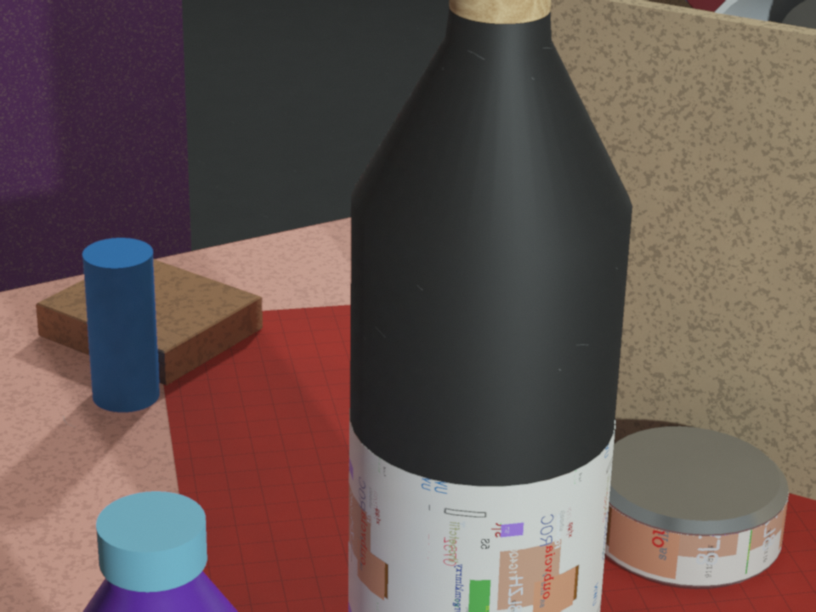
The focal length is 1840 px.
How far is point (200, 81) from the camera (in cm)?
370.9
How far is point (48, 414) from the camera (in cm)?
90.6
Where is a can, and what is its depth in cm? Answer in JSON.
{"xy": [694, 507], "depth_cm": 77.9}
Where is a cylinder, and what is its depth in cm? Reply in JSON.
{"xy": [121, 324], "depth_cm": 88.7}
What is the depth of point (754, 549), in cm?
78.0
